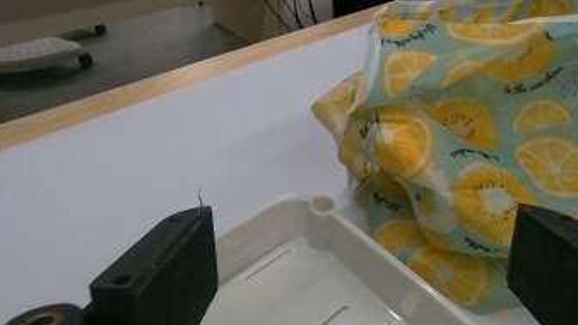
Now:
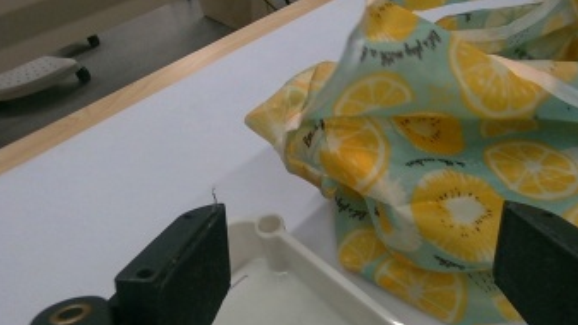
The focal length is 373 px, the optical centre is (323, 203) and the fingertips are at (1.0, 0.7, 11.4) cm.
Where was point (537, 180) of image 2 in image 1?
[558, 180]
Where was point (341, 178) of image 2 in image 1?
[391, 167]
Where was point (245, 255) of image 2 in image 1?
[288, 233]
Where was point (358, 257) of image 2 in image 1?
[392, 243]
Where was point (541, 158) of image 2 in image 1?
[563, 159]
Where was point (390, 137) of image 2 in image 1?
[436, 131]
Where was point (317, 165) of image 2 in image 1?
[370, 154]
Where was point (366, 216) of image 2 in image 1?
[404, 207]
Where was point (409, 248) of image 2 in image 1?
[444, 230]
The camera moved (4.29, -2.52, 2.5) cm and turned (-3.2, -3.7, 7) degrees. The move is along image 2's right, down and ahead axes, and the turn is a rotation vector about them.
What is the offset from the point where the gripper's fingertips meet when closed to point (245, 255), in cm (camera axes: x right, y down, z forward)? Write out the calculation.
In image 1: (288, 233)
Lens distortion: small
With the camera's turn undone = (288, 233) rotated by (3.2, 3.7, -7) degrees = (315, 215)
Shift in x = 315 − 245 = 70 px
Pixels from centre = 315 − 323 = -8 px
Depth = (focal length × move right − pixels from centre × move ahead) / shift = (373 × 4.29 − (-8) × 2.5) / 70 = (1600.17 − (-20)) / 70 = 1620.17 / 70 = 23.1 cm
Right of the camera = (x − centre x) × depth / focal length = (245 − 323) × 23.1 / 373 = -4.8 cm
Down from the camera = (y − centre y) × depth / focal length = (255 − 203) × 23.1 / 373 = 3.2 cm
Offset = (right, down, depth) − fingertips = (-4.8, 3.2, 23.1) − (1.0, 0.7, 11.4) = (-5.8, 2.5, 11.7) cm
Would the fingertips close on that exact spot? no
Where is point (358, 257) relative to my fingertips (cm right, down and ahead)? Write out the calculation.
In image 1: (392, 243)
Lens distortion: small
With the camera's turn undone = (392, 243) rotated by (3.2, 3.7, -7) degrees = (420, 212)
Shift in x = 420 − 358 = 62 px
Pixels from centre = 420 − 323 = 97 px
Depth = (focal length × move right − pixels from centre × move ahead) / shift = (373 × 4.29 − 97 × 2.5) / 62 = (1600.17 − 242.5) / 62 = 1357.67 / 62 = 21.9 cm
Right of the camera = (x − centre x) × depth / focal length = (358 − 323) × 21.9 / 373 = 2.1 cm
Down from the camera = (y − centre y) × depth / focal length = (257 − 203) × 21.9 / 373 = 3.2 cm
Offset = (right, down, depth) − fingertips = (2.1, 3.2, 21.9) − (1.0, 0.7, 11.4) = (1.1, 2.5, 10.5) cm
Would the fingertips close on that exact spot? no
